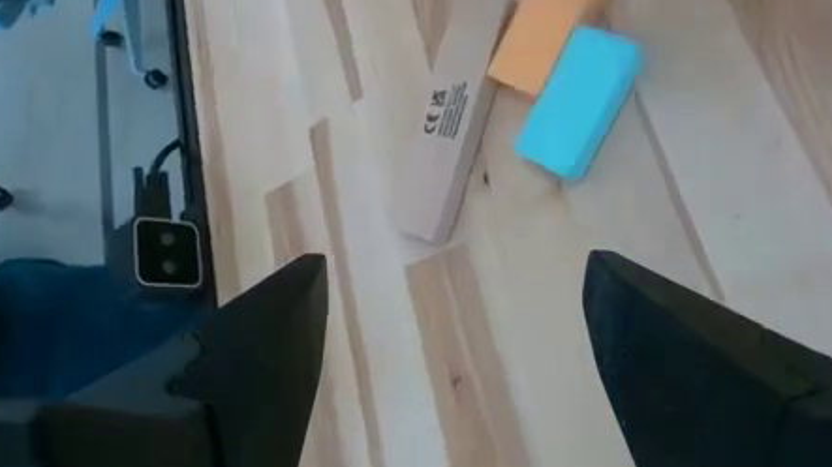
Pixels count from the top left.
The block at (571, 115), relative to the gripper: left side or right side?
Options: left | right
right
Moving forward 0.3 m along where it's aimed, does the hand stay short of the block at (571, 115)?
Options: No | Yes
No
